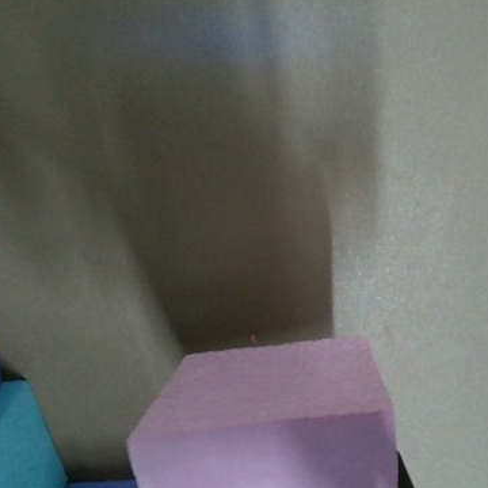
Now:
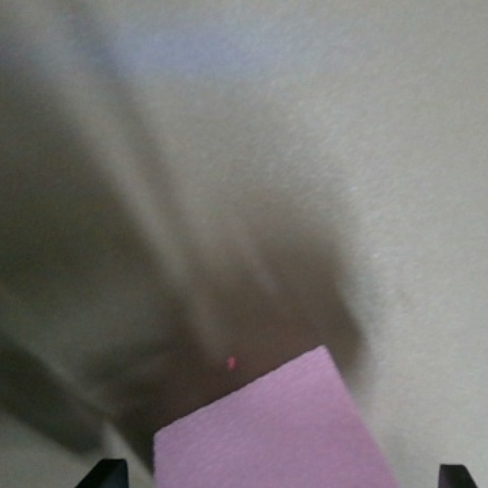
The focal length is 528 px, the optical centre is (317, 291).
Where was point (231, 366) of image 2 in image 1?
[253, 339]
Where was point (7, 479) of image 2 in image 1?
[71, 363]
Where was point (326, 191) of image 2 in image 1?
[357, 243]
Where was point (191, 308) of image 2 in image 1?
[239, 290]
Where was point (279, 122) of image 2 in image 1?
[342, 188]
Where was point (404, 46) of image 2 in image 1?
[443, 166]
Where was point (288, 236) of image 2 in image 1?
[321, 264]
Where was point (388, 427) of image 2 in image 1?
hidden
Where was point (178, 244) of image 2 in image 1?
[246, 245]
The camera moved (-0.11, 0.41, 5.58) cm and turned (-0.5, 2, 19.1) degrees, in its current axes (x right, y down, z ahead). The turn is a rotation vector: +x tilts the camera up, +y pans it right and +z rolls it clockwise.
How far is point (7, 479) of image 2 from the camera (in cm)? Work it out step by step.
In image 1: (71, 363)
Lens distortion: small
With the camera's turn undone = (71, 363) rotated by (0.5, -2, -19.1) degrees = (86, 440)
Shift in x = 86 - 7 = 79 px
Pixels from centre = 86 - 317 = -231 px
Depth = (focal length * move right - pixels from centre * move ahead) / shift = (528 * (-0.11) - (-231) * 5.58) / 79 = (-58.08 - (-1288.98)) / 79 = 1230.9 / 79 = 15.6 cm
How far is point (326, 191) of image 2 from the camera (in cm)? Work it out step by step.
In image 1: (357, 243)
Lens distortion: small
With the camera's turn undone = (357, 243) rotated by (0.5, -2, -19.1) degrees = (320, 231)
Shift in y = 231 - 191 = 40 px
Pixels from centre = 231 - 291 = -60 px
Depth = (focal length * move down - pixels from centre * move ahead) / shift = (528 * 0.41 - (-60) * 5.58) / 40 = (216.48 - (-334.8)) / 40 = 551.28 / 40 = 13.8 cm
